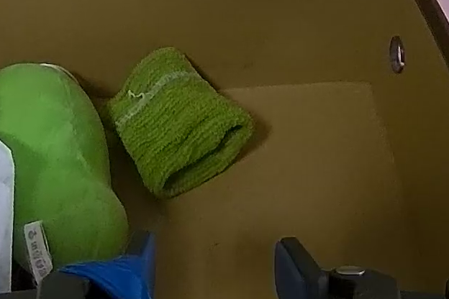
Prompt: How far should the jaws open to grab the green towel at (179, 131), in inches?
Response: 2.6 in

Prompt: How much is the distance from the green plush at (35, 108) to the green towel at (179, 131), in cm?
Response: 7.0 cm

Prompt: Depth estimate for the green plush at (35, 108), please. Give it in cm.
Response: 22.8 cm

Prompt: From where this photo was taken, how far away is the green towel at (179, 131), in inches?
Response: 10.2 in

